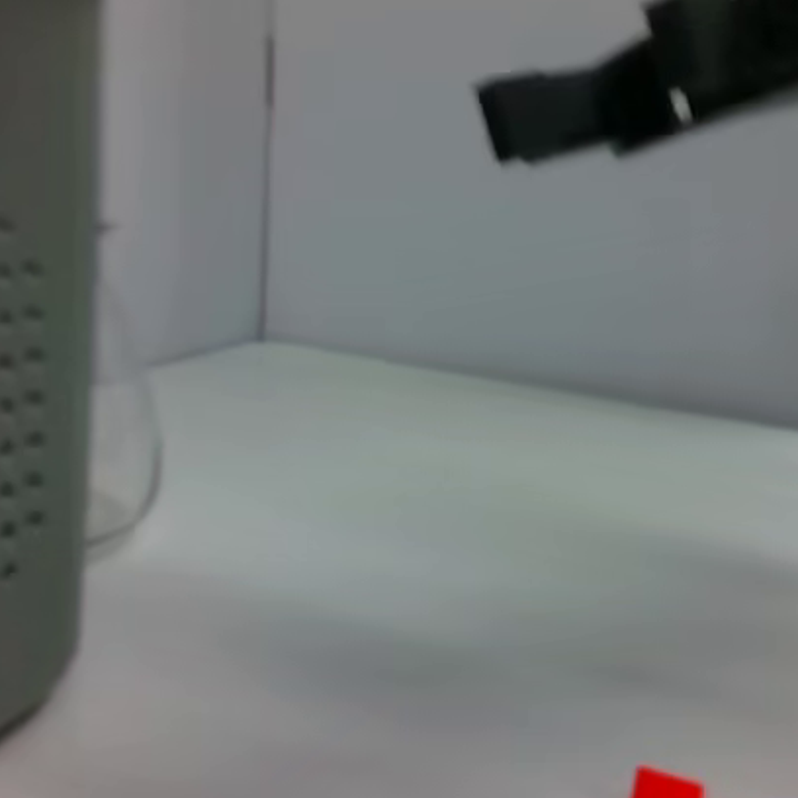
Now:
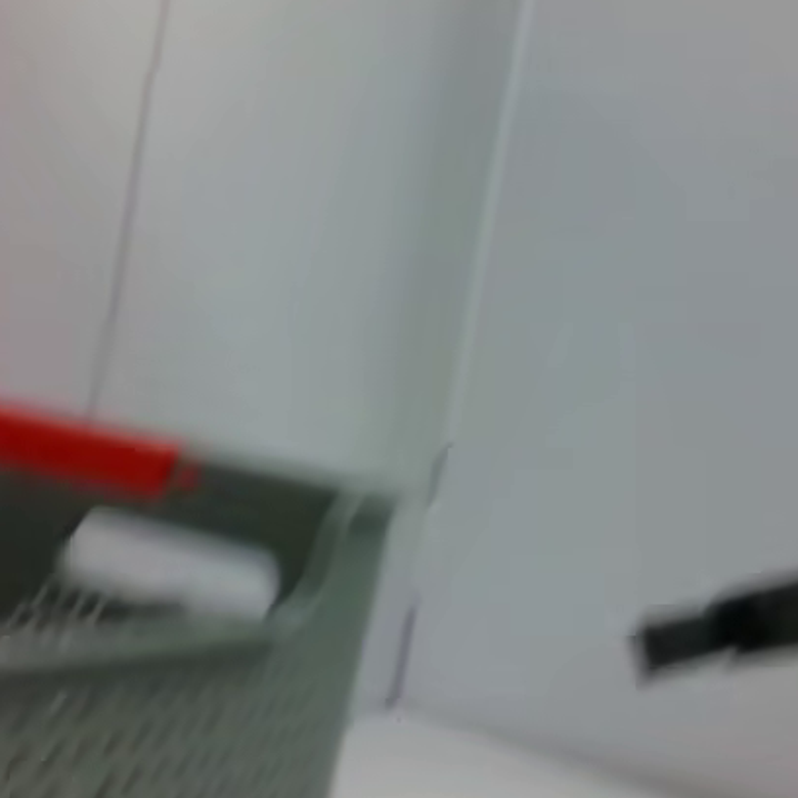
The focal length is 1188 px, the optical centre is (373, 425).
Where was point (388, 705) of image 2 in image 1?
[253, 341]
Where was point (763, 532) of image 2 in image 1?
hidden
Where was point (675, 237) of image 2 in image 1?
out of view
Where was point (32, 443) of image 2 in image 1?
out of view
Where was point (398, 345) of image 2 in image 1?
out of view
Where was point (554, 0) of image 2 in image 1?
out of view
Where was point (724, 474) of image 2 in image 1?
[600, 30]
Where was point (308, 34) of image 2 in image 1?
out of view
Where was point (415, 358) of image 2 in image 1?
out of view
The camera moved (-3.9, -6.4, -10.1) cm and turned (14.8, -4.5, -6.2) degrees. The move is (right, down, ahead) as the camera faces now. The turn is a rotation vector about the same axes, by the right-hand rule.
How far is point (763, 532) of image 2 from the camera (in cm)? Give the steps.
Match in image 1: hidden, so can't triangulate
Estimated depth ≈ 84.3 cm
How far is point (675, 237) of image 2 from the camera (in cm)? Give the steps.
Match in image 1: out of view, so can't triangulate
Estimated depth ≈ 87.9 cm
